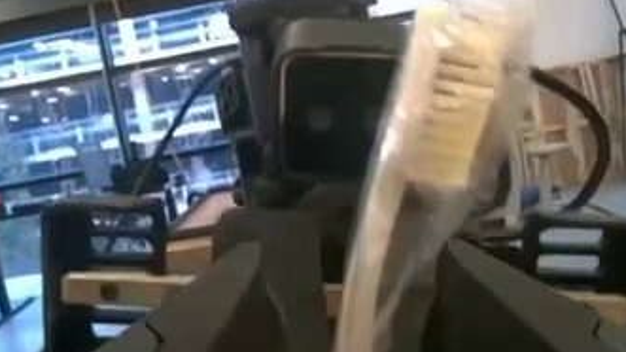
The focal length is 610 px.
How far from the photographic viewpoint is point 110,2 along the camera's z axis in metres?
4.35

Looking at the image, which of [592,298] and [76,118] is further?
[76,118]

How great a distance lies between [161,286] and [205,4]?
4.42 meters

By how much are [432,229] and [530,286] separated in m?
0.02

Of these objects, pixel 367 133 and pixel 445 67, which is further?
pixel 367 133

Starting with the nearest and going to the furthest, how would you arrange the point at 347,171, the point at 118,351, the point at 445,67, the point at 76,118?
the point at 118,351
the point at 445,67
the point at 347,171
the point at 76,118

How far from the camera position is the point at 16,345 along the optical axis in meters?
3.64

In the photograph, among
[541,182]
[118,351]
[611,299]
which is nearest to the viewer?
[118,351]

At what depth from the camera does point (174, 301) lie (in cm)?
8.0

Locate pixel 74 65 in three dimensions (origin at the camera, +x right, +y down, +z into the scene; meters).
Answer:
(-1.740, -0.807, 4.410)

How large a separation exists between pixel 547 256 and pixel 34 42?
4791 mm

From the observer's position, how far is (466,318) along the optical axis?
0.304 feet

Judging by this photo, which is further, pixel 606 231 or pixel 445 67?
pixel 606 231

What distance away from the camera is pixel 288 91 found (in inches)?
7.68

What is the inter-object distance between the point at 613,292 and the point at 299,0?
0.506 feet

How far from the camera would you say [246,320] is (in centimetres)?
8.5

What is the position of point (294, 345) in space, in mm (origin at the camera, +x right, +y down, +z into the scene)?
(-4, 35, 127)

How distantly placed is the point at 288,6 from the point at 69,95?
4577mm

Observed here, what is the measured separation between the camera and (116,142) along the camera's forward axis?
4463 millimetres

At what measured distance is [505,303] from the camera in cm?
8.1

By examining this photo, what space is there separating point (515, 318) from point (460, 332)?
0.02m

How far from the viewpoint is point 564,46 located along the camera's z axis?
15.587 feet

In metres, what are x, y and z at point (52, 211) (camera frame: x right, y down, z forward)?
(-0.080, 0.011, 0.186)
